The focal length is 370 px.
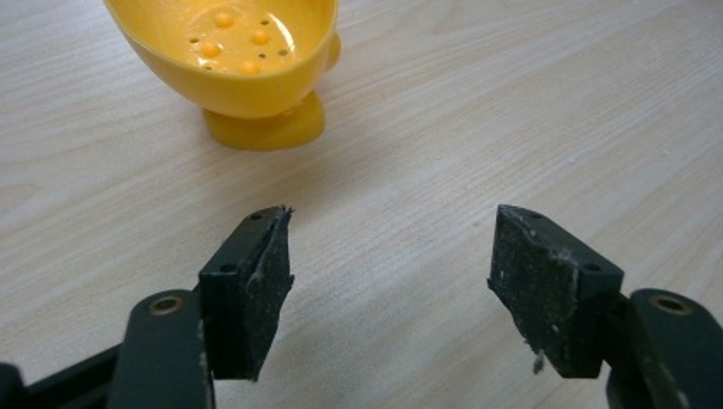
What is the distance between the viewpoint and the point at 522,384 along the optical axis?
0.380 feet

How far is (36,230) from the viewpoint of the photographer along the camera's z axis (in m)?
0.13

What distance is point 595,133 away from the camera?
0.580ft

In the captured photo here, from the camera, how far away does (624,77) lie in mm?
200

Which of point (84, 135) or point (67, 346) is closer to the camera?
point (67, 346)

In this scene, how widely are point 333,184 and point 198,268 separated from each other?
0.195 feet

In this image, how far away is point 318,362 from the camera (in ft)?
0.38

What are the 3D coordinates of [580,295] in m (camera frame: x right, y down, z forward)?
(0.041, 0.017, 0.067)

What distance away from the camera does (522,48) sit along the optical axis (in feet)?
0.68

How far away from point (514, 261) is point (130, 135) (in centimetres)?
16.0

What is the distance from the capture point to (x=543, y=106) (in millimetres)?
185

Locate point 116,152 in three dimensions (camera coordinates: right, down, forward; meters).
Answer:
(-0.102, -0.021, 0.154)

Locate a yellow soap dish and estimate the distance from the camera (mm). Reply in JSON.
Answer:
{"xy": [242, 58], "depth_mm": 153}

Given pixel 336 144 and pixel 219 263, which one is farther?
pixel 336 144

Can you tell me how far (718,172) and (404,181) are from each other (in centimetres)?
14.6

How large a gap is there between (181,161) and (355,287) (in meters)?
0.09

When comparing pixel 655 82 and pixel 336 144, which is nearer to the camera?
pixel 336 144

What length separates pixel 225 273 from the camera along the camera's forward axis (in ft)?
0.22
